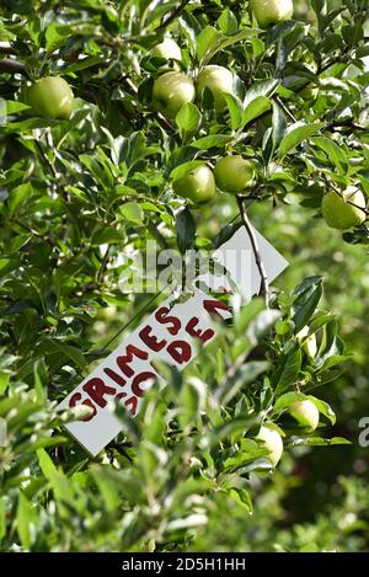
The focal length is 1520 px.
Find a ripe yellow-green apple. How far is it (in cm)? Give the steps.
Location: (51, 97)
Opposite edges: (28, 87), (71, 107)
Size in the image = √((71 − 28)² + (107 − 87)²) = 47 px
Real size ≈ 6.6 cm
Depth = focal length × real size / size in the image = 1520 × 6.6 / 47 = 213.4 cm
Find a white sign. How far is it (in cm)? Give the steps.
Location: (156, 346)
Opposite edges: (70, 432), (267, 242)
Size in the image = √((267 − 70)² + (432 − 242)²) = 274 px
Real size ≈ 39.4 cm
Depth = focal length × real size / size in the image = 1520 × 39.4 / 274 = 218.6 cm
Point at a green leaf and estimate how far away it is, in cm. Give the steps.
Location: (317, 442)
Opposite edges: (289, 442), (349, 442)
Size in the image = 349 − 289 = 60 px
Real size ≈ 8.9 cm
Depth = focal length × real size / size in the image = 1520 × 8.9 / 60 = 225.5 cm
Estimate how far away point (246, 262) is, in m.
2.229
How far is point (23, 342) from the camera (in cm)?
222.7
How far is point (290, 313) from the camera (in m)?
2.207
